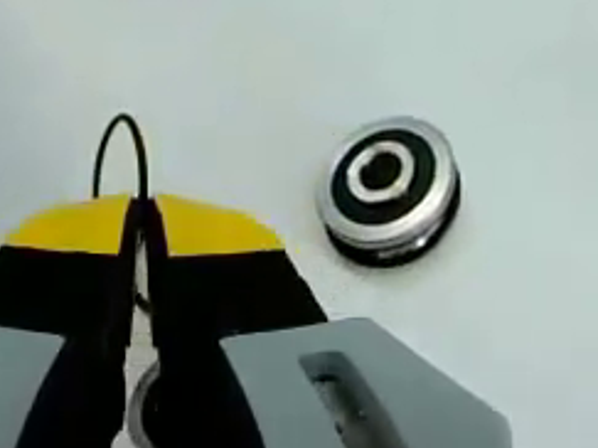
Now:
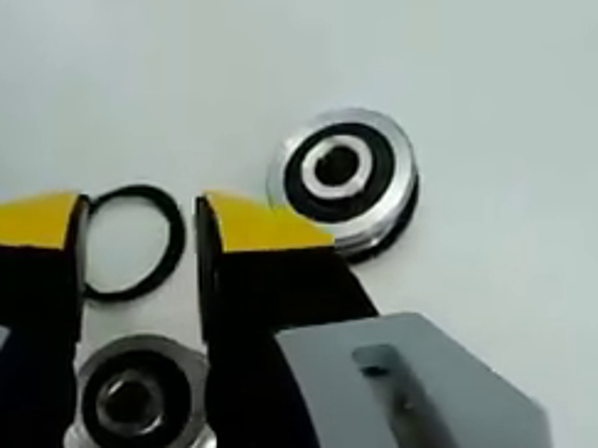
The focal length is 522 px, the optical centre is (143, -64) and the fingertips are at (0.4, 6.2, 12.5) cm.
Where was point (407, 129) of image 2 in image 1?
[445, 134]
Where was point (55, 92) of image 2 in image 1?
[106, 116]
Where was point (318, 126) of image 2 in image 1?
[363, 134]
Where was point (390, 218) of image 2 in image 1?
[432, 219]
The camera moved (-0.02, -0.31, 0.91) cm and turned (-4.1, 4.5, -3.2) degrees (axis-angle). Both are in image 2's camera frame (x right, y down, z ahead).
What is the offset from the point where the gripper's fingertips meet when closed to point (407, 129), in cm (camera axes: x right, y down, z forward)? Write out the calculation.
Match in image 1: (445, 134)
Lens distortion: too large to triangulate
Depth ≈ 14.1 cm
Right of the camera ≈ 8.3 cm
Down from the camera ≈ 6.0 cm
Offset = (right, down, depth) - fingertips = (8.3, 6.0, 14.1) - (0.4, 6.2, 12.5) = (7.9, -0.2, 1.6) cm
Between the fingers? no
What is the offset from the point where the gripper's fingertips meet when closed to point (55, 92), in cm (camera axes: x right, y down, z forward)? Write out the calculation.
Match in image 1: (106, 116)
Lens distortion: too large to triangulate
Depth ≈ 24.6 cm
Right of the camera ≈ -4.3 cm
Down from the camera ≈ 7.6 cm
Offset = (right, down, depth) - fingertips = (-4.3, 7.6, 24.6) - (0.4, 6.2, 12.5) = (-4.7, 1.4, 12.1) cm
Between the fingers? no
